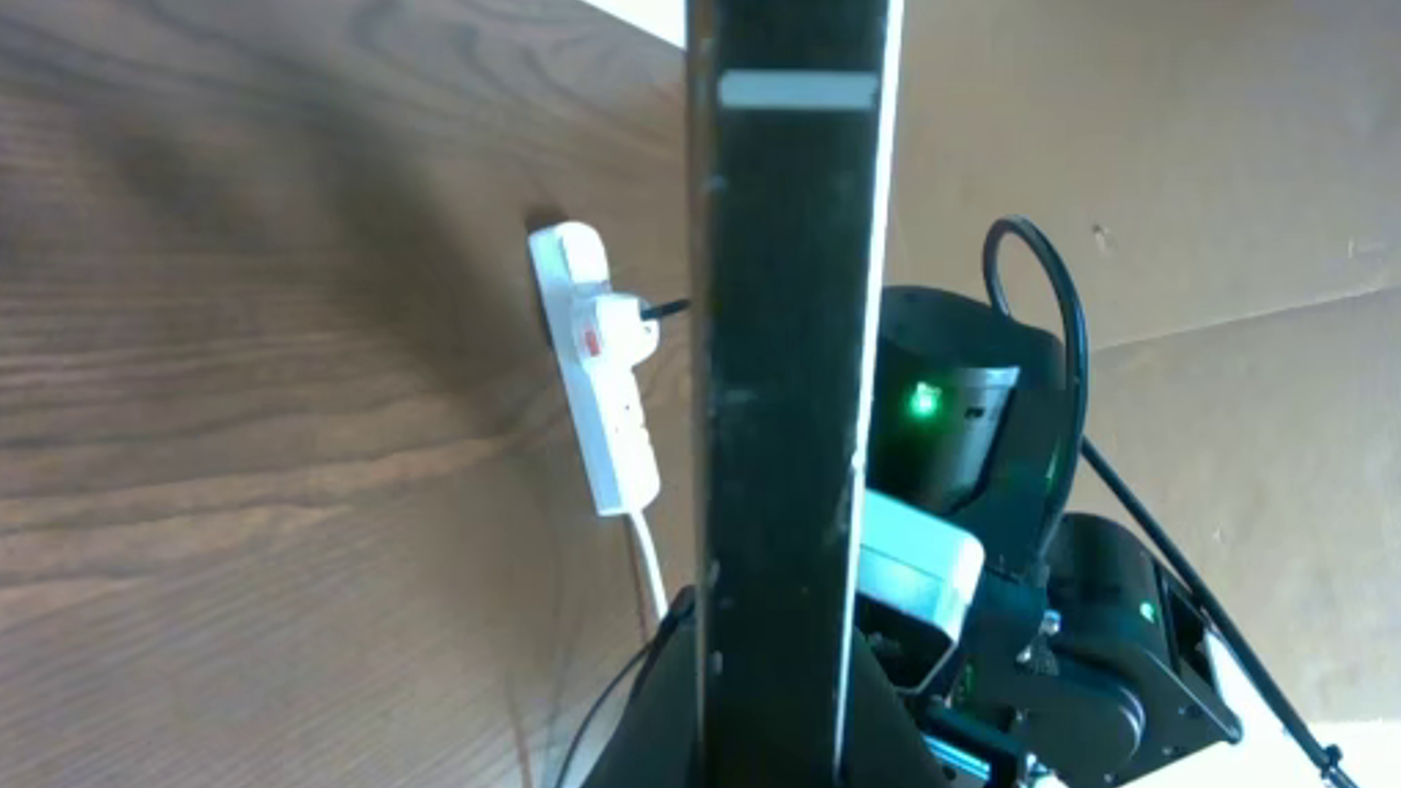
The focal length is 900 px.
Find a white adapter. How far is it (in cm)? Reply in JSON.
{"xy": [605, 333], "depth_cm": 59.0}
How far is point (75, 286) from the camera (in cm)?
33.5
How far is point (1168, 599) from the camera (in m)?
0.302
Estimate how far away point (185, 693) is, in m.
0.341
